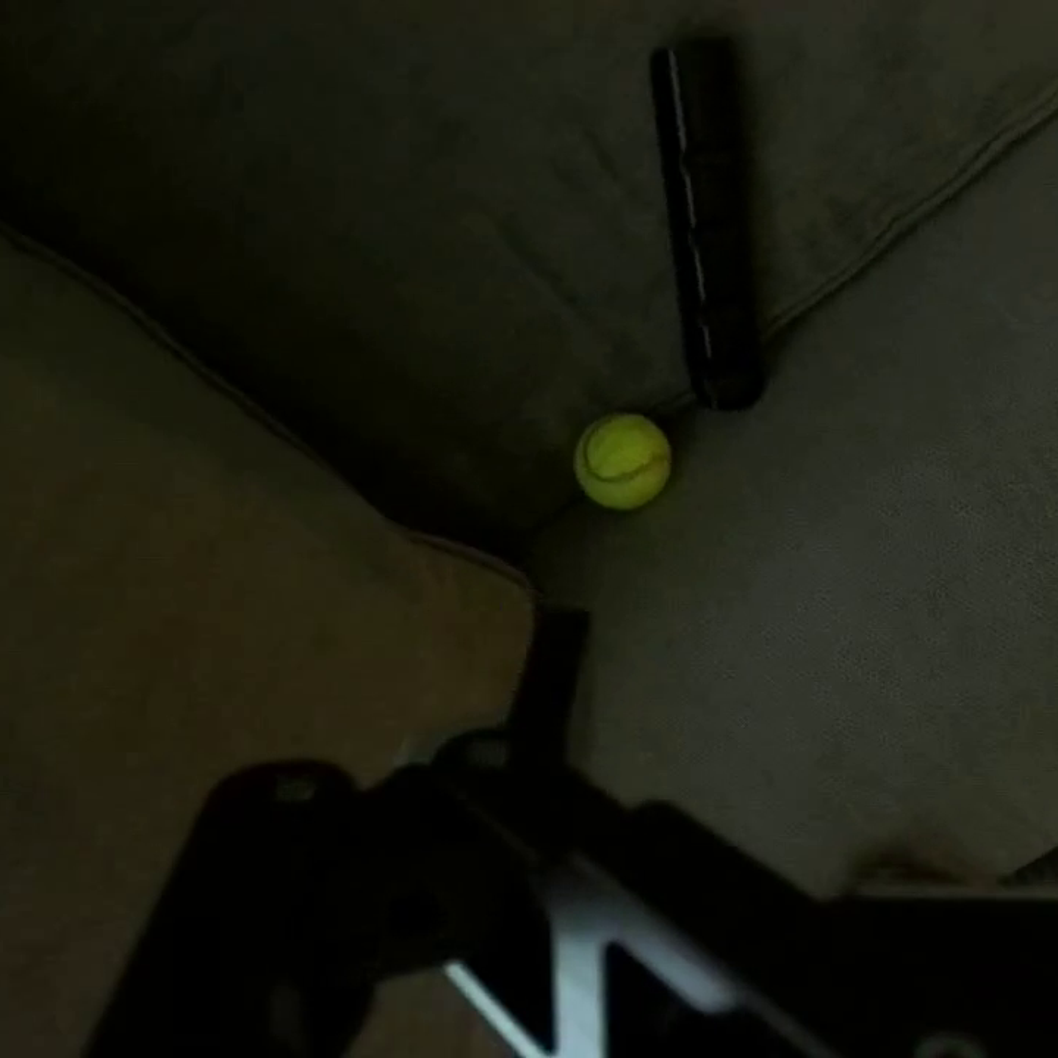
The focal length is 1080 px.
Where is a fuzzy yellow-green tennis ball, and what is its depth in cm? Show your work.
Position in the image: (623, 460)
Edges: (573, 462), (672, 462)
Size in pixels = 672 - 573 = 99 px
Actual size ≈ 6.3 cm
Depth = focal length × actual size / size in pixels = 1080 × 6.3 / 99 = 68.7 cm
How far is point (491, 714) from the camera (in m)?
0.63
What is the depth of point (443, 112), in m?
0.59
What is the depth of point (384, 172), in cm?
60.4
